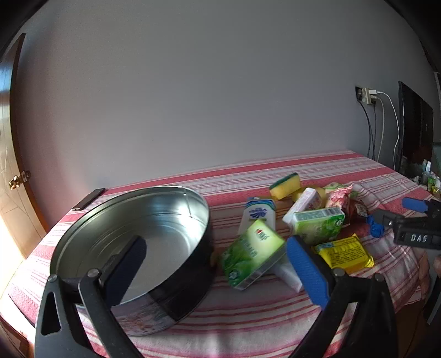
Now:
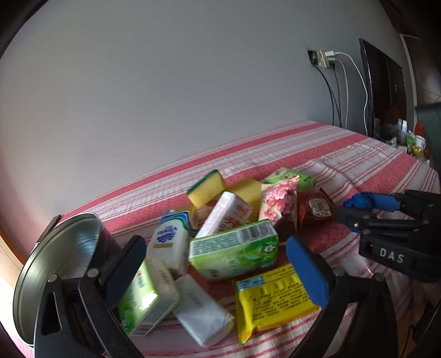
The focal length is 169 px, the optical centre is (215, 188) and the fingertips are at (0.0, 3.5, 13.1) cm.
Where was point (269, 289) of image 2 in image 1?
[337, 250]
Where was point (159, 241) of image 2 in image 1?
[253, 217]
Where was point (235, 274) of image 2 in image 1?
[313, 242]
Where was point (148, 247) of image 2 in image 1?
[242, 221]
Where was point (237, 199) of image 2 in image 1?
[316, 193]
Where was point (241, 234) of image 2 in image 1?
[324, 212]
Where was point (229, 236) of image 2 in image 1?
[318, 212]
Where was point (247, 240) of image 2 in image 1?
[329, 215]
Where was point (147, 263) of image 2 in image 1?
[264, 224]
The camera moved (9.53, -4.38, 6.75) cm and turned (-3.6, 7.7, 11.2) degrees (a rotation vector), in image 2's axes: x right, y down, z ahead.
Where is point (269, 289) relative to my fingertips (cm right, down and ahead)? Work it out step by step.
Match in image 1: (337, 250)
Lens distortion: too large to triangulate
Estimated depth ≈ 11.2 cm
Right of the camera ≈ 4.3 cm
Down from the camera ≈ 8.1 cm
Offset = (right, down, depth) - fingertips = (4.3, 8.1, 11.2) - (0.0, 3.5, 13.1) = (4.3, 4.6, -1.9) cm
Is that point where the fingertips would close? no
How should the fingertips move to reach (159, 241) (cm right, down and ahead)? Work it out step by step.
Match in image 1: (253, 217)
Lens distortion: too large to triangulate
Estimated depth ≈ 18.5 cm
Right of the camera ≈ -6.6 cm
Down from the camera ≈ 6.4 cm
Offset = (right, down, depth) - fingertips = (-6.6, 6.4, 18.5) - (0.0, 3.5, 13.1) = (-6.6, 2.9, 5.4) cm
Is that point where the fingertips would close? no
